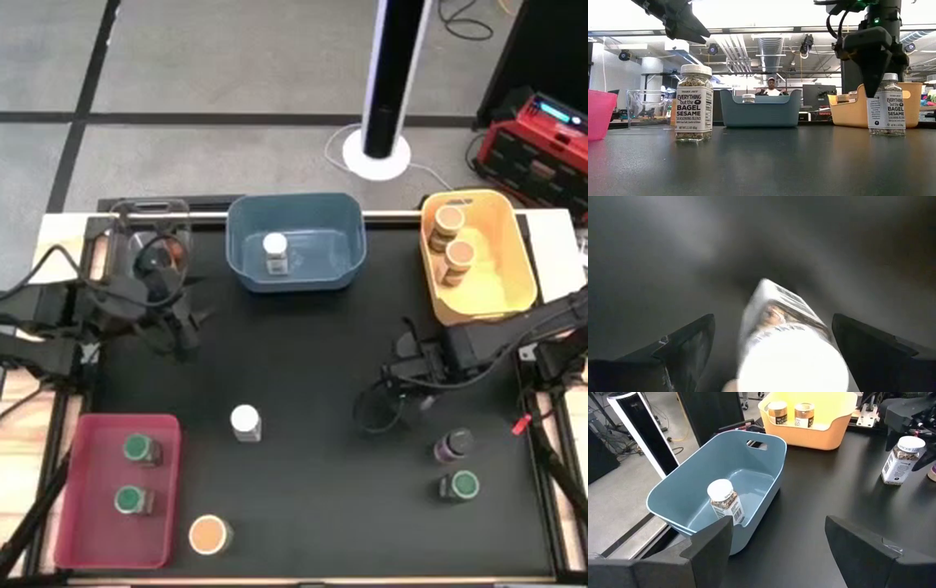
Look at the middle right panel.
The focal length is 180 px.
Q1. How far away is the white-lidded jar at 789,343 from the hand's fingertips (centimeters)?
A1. 4.1 cm

